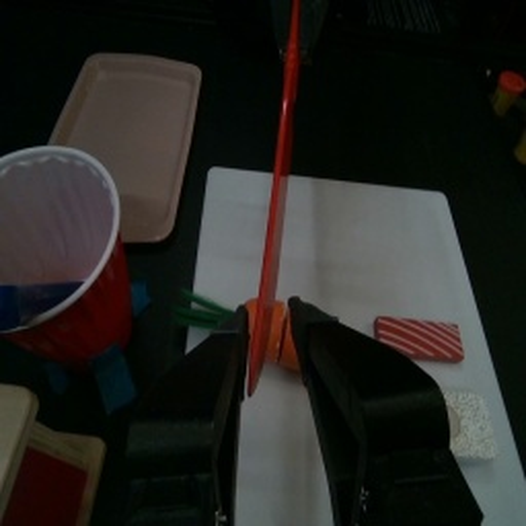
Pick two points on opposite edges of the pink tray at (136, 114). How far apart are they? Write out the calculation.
Real size ≈ 15.9 cm
Opposite edges: (53, 132), (186, 157)
Size in the image = √((186 − 53)² + (157 − 132)²) = 135 px
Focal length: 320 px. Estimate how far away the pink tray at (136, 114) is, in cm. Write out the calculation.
Distance = focal length × real size ÷ size in the image = 320 × 15.9 ÷ 135 = 37.7 cm
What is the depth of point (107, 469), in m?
0.244
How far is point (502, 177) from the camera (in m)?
0.428
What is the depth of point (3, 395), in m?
0.159
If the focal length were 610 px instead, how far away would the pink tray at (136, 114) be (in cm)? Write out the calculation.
Distance = focal length × real size ÷ size in the image = 610 × 15.9 ÷ 135 = 71.8 cm
